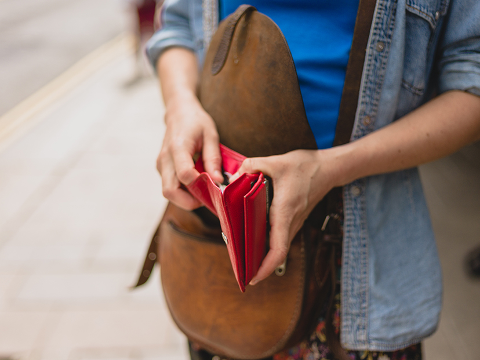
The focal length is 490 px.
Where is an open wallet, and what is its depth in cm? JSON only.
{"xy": [237, 212], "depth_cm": 52.1}
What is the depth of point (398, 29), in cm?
59.0
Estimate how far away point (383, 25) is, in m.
0.588
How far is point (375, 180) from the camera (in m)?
0.658
